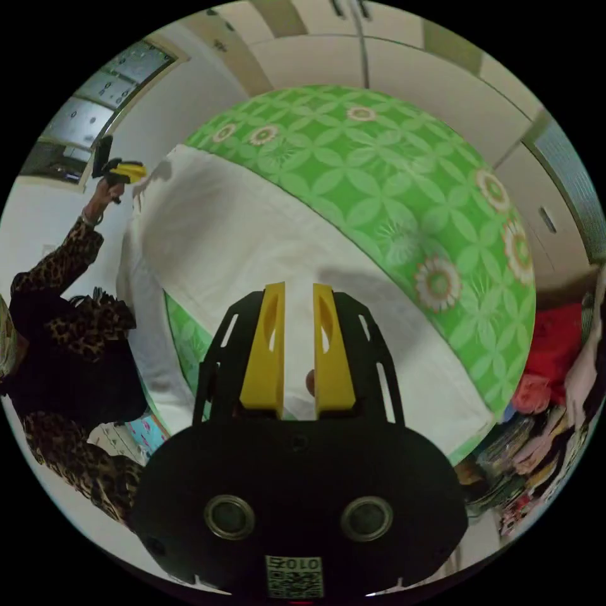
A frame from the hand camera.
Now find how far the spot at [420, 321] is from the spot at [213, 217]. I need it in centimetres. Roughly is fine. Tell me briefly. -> Between the spot at [213, 217] and the spot at [420, 321], the distance is 34 centimetres.
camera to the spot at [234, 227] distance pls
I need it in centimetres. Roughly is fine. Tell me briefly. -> The spot at [234, 227] appears at a camera distance of 24 centimetres.
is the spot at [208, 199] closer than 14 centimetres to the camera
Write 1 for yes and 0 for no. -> 0
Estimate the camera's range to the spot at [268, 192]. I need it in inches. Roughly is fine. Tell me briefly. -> The distance between the lens and the spot at [268, 192] is 9 inches.
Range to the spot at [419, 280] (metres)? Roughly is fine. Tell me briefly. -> The range from the camera to the spot at [419, 280] is 0.18 metres.
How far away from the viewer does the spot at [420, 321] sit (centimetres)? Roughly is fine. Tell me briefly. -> The camera is separated from the spot at [420, 321] by 18 centimetres.
